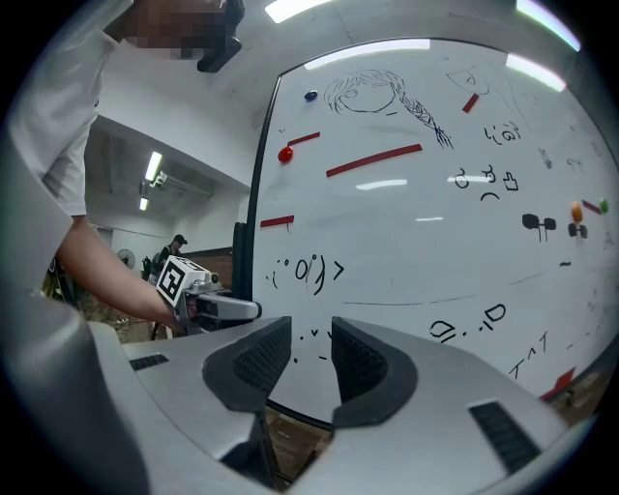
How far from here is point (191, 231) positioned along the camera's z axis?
2.877 metres

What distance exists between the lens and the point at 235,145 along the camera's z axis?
171.6cm

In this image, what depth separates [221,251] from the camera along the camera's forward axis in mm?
2471

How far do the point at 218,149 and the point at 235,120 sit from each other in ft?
2.065

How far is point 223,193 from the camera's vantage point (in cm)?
248.4

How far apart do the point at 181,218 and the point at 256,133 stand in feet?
9.531

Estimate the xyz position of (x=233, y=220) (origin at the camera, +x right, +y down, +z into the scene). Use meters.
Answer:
(-1.309, -0.438, 2.333)

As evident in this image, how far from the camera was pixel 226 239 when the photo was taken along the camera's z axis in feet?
7.878

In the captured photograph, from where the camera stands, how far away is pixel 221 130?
1503mm

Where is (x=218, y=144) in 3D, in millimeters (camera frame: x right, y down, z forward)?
(-1195, -1331, 1496)

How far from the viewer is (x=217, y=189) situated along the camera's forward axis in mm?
2591

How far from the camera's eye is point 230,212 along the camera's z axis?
7.786 feet

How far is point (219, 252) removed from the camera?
8.181ft

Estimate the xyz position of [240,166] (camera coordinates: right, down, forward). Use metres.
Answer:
(-1.001, -1.150, 1.846)
